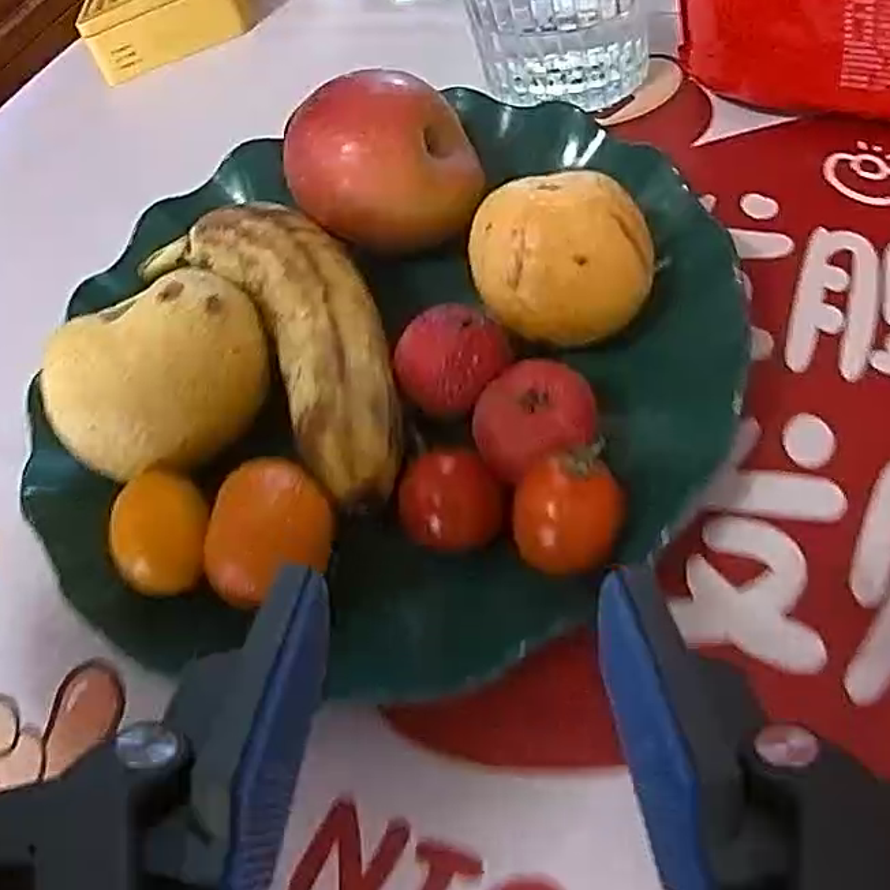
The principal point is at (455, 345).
Hey, could you tell me where the yellow pear sits relative to the gripper camera? Give me x, y, z in millimetres, with the axes defined as x right, y down, z forward. Answer: (-87, 3, 225)
Locate the red apple in 3D relative to the camera. Output x, y, z in millimetres, where the axes are x right, y down, z forward. Answer: (-27, -67, 263)
where is the spotted banana relative to the camera? answer as x, y, z in millimetres, using x right, y down, z forward. Answer: (-40, -7, 238)
